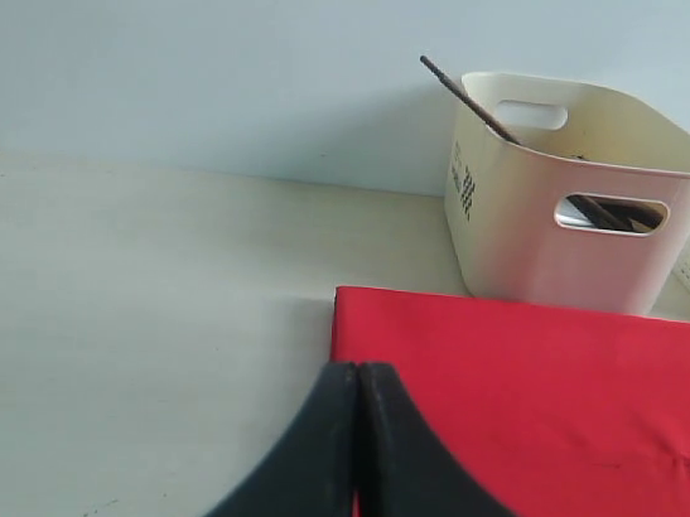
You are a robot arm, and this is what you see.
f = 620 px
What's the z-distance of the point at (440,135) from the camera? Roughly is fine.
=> 67 cm.
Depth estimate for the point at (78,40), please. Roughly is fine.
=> 62 cm.
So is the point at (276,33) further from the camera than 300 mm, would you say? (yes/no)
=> Yes
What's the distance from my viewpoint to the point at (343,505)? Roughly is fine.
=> 7 cm.
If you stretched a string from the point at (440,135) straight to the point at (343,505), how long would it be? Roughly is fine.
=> approx 62 cm
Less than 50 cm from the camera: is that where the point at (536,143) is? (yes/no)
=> No
